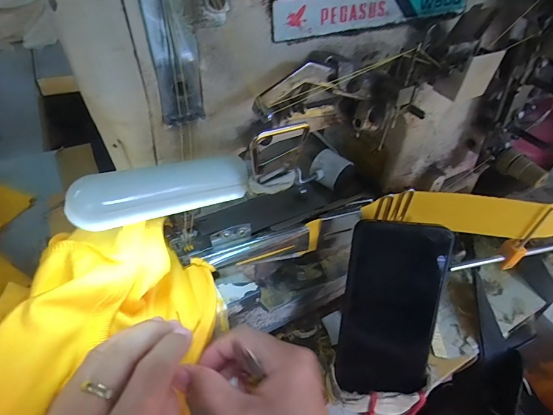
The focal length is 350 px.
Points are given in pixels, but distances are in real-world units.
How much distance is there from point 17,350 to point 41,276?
0.05 meters

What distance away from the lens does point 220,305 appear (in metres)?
0.27

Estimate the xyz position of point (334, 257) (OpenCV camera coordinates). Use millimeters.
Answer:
(59, 51, 360)

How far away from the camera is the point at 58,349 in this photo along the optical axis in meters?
0.20

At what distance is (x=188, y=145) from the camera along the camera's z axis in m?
0.19

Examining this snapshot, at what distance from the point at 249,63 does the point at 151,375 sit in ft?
0.52

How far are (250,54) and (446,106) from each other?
20.2 centimetres

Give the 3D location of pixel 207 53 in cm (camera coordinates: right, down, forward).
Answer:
(-3.2, -7.1, 16.3)

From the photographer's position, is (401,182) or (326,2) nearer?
(326,2)

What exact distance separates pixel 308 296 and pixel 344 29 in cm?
23.6

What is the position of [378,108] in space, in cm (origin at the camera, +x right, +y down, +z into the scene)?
(6.1, -6.0, 21.4)

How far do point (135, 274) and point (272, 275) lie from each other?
5.77 inches

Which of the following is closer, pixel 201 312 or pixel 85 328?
pixel 85 328

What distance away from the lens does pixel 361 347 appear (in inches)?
12.55

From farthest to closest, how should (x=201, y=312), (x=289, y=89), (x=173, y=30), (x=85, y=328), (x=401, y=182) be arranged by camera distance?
(x=401, y=182) → (x=201, y=312) → (x=85, y=328) → (x=289, y=89) → (x=173, y=30)

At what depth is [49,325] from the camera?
194mm

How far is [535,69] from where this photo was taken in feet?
0.90

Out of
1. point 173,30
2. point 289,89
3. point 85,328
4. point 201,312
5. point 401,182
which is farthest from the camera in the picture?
point 401,182

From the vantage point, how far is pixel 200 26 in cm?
15.4

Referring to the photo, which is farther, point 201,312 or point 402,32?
point 201,312

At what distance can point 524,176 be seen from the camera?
326 mm

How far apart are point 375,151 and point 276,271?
155mm

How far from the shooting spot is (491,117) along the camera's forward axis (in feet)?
1.05
